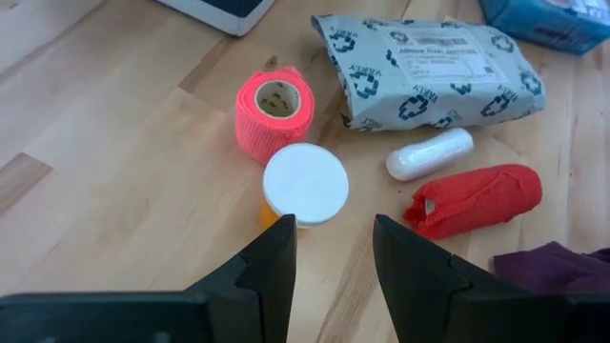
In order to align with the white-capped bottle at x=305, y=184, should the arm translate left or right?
left
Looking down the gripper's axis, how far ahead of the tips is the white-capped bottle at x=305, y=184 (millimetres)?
52
